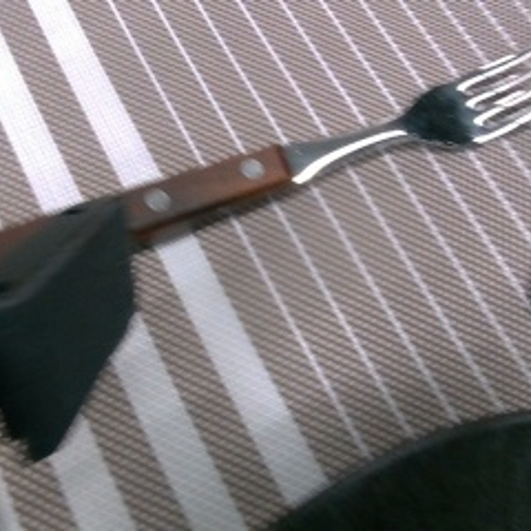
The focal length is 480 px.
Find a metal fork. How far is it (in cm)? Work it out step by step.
Position in the image: (476, 107)
Edge pixels: (441, 84), (467, 143)
Size in the image = sqrt((467 - 441)^2 + (143 - 84)^2) = 64 px
Physical size: about 2.1 cm
Depth = focal length * physical size / size in the image = 480 * 2.1 / 64 = 15.8 cm
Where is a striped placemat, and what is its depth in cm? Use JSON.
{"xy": [337, 332], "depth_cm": 13.0}
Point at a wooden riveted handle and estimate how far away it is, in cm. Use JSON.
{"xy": [178, 202], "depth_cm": 12.5}
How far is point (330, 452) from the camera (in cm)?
12.1
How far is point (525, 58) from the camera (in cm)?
16.5
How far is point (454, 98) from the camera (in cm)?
15.3
